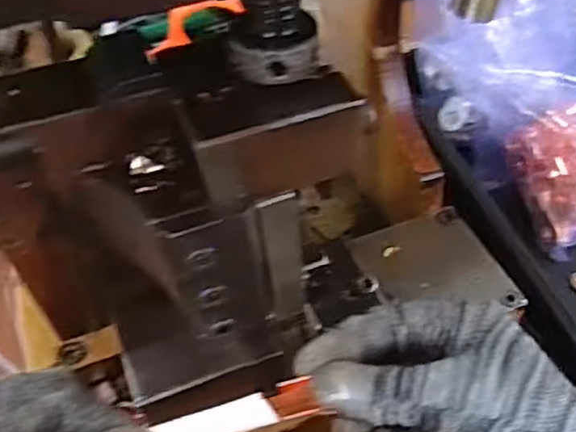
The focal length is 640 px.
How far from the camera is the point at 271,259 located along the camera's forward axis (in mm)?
241

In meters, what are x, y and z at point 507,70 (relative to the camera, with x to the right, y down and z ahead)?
(0.176, -0.116, 0.501)

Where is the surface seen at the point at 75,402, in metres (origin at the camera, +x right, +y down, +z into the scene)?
(-0.075, 0.068, 0.236)

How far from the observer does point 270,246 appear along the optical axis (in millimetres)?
237

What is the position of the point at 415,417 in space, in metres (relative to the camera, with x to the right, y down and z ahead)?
(0.049, 0.078, 0.236)

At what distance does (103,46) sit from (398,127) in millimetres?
222

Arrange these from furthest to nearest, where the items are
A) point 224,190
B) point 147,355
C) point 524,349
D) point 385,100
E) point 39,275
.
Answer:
point 385,100
point 39,275
point 147,355
point 524,349
point 224,190

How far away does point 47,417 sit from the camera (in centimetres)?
22.9

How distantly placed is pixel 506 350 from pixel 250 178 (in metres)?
0.122

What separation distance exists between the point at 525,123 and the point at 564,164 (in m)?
0.051

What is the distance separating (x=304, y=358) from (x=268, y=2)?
13.5cm

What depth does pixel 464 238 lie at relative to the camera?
38.0cm

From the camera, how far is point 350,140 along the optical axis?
0.214 meters

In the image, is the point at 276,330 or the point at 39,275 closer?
the point at 276,330

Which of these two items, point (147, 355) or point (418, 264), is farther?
point (418, 264)

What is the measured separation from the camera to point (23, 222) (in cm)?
24.7

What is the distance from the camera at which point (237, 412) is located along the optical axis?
24.8cm

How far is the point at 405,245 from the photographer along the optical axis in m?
0.374

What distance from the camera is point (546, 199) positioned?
0.453m

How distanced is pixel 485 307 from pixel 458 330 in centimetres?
1.7

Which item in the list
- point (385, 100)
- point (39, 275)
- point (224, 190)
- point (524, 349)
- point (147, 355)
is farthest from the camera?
point (385, 100)

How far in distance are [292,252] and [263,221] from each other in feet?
0.075

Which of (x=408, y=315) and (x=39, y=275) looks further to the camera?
(x=39, y=275)
